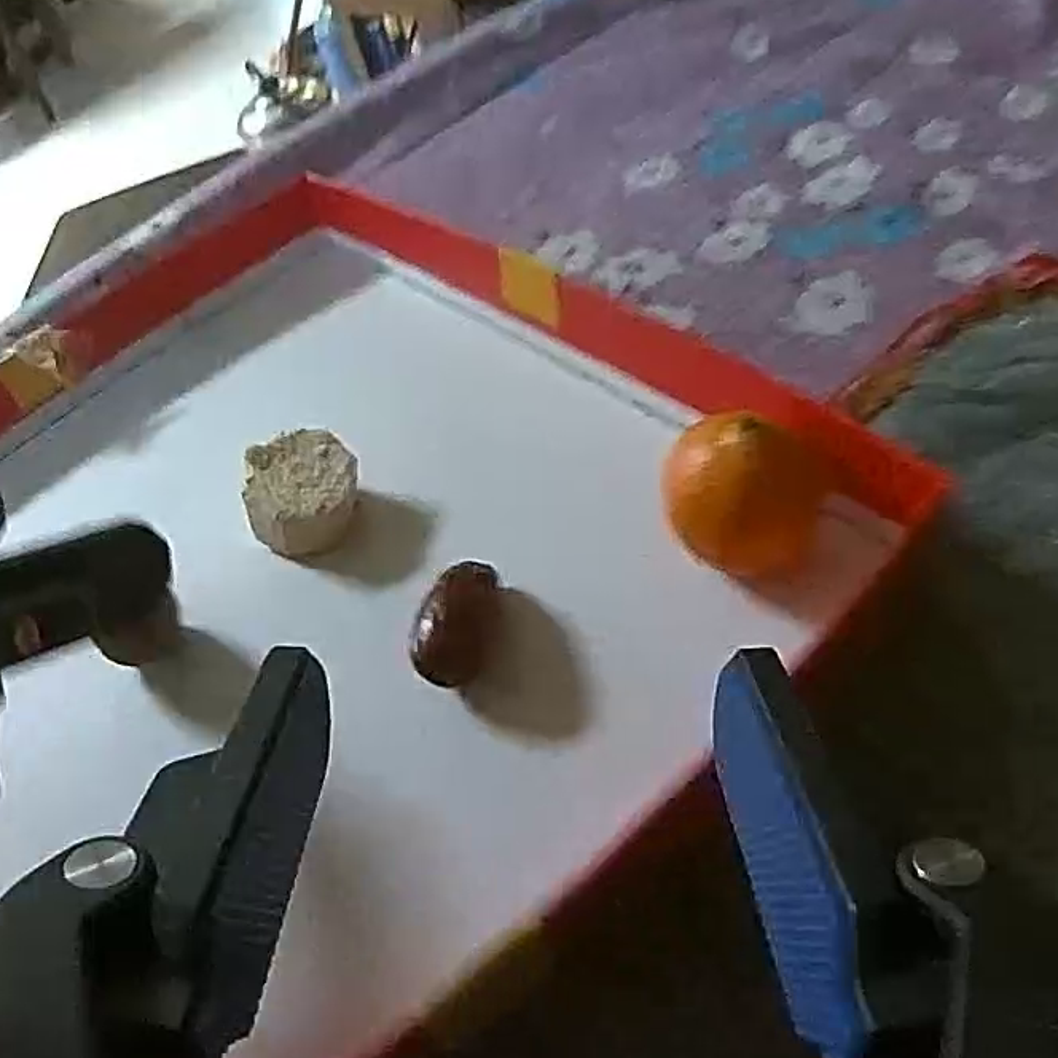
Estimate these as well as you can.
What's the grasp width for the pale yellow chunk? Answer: Roughly 29 mm
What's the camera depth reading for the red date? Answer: Roughly 198 mm
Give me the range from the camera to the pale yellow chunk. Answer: Roughly 233 mm
